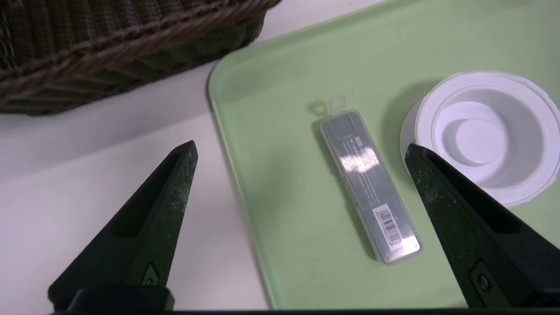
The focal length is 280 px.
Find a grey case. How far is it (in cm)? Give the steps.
Position in the image: (369, 183)
Edges: (338, 114), (402, 258)
Span in pixels = sqrt((402 - 338)**2 + (258 - 114)**2) = 158 px
Real span ~ 12.4 cm
Distance from the camera = focal length * real span / span in pixels = 280 * 12.4 / 158 = 22.0 cm
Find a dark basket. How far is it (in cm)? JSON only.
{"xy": [87, 48], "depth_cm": 16.9}
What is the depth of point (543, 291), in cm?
6.1
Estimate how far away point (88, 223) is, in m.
0.252
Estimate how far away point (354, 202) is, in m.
0.226
